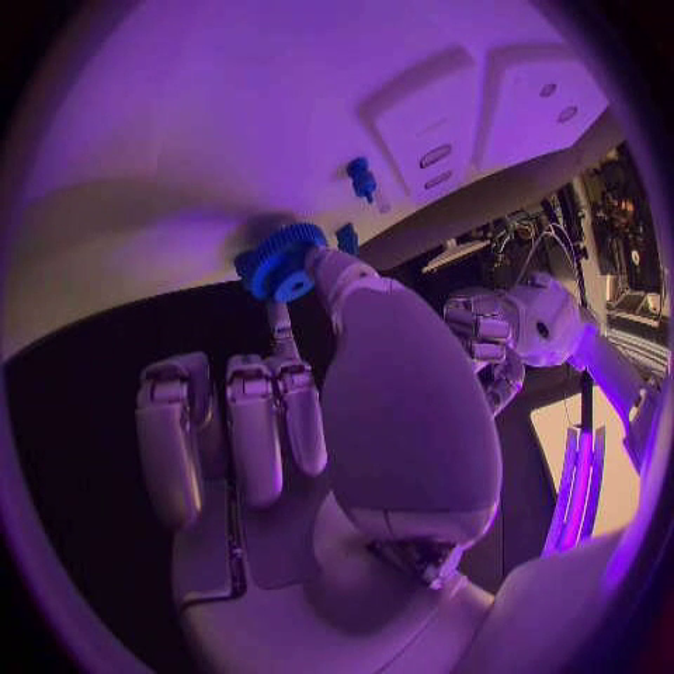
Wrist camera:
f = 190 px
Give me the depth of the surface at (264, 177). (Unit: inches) ~3.0 inches
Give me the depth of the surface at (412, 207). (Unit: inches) ~7.2 inches
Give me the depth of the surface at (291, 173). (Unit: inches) ~3.2 inches
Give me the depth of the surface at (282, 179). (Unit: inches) ~3.3 inches
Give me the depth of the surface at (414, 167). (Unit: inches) ~4.2 inches
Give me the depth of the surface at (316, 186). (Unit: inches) ~4.0 inches
